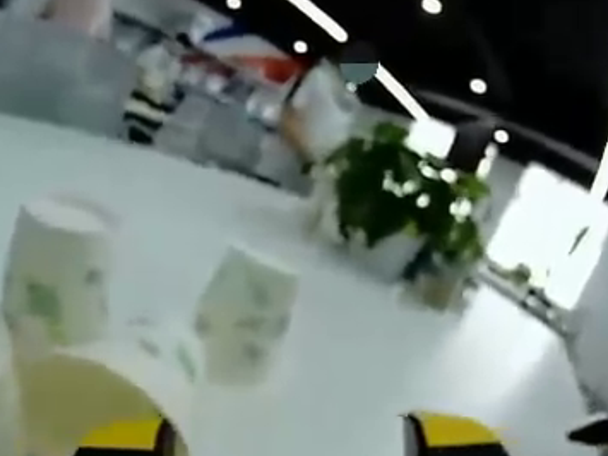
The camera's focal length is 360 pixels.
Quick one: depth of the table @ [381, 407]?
Around 0.27 meters
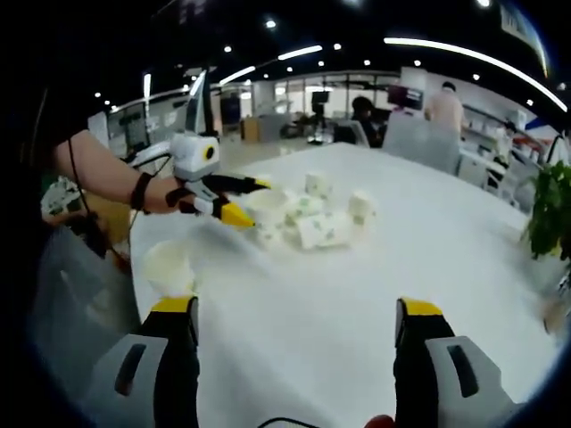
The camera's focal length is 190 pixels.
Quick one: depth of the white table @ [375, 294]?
Around 0.23 meters
